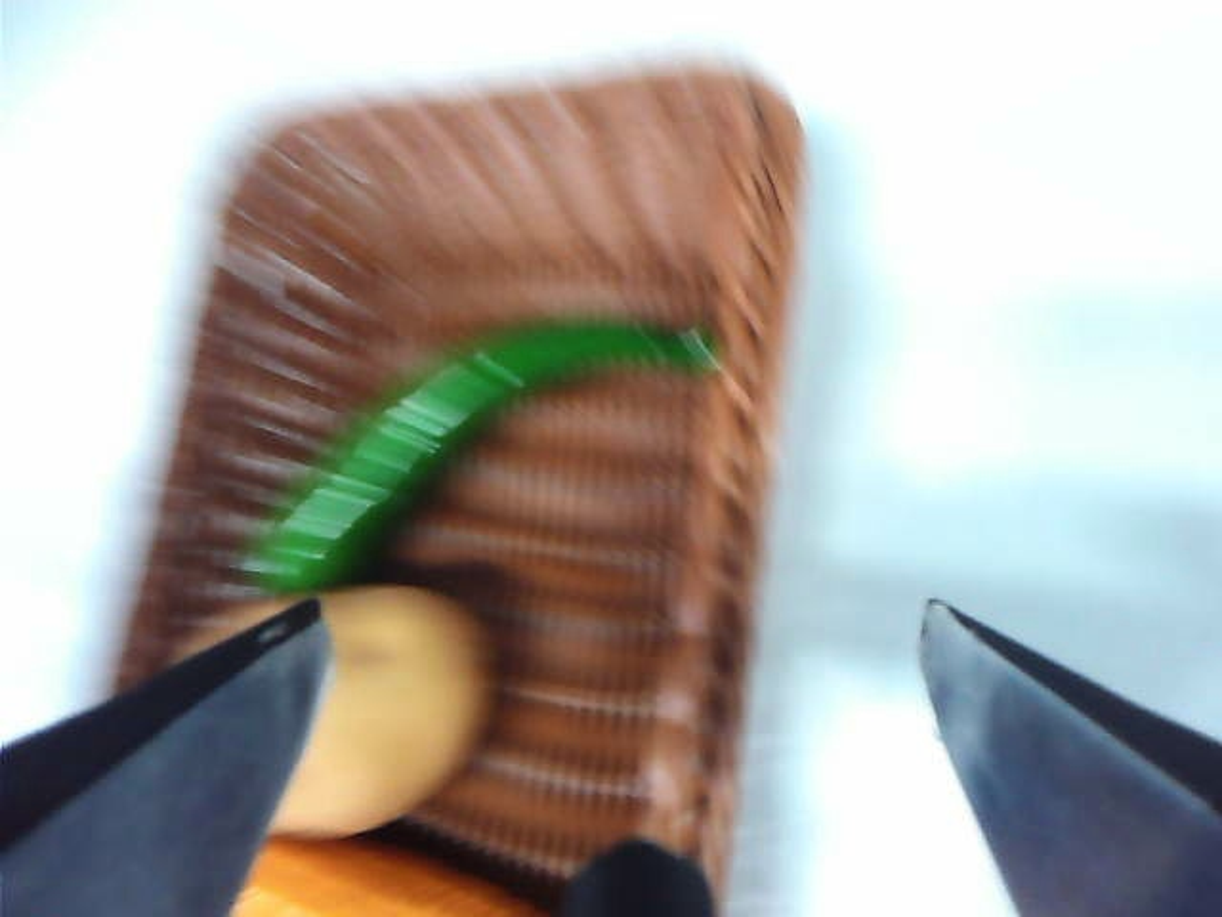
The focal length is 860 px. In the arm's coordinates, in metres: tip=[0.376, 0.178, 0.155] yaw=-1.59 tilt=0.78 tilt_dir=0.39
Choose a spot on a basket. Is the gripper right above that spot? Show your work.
Basket: at (631, 191)
Where the gripper would land: (782, 683)
Offset right in the image ~ -0.031 m
Offset up in the image ~ 0.142 m
Image right, in the arm's axes = (cos(yaw), sin(yaw)) = (cos(-1.59), sin(-1.59)) = (-0.019, -1.000)
Image up, in the arm's axes = (-sin(yaw), cos(yaw)) = (1.000, -0.019)
Move = offset right * image right + offset up * image up = -0.031 * (-0.019, -1.000) + 0.142 * (1.000, -0.019) = (0.143, 0.028) m
Target = tip + move = (0.376, 0.178) + (0.143, 0.028) = (0.519, 0.206) m
Distance to move = sqrt(0.143**2 + 0.028**2) = 0.146 m
Lined up (within 0.02 m)? 0.146 >= 0.02, so no
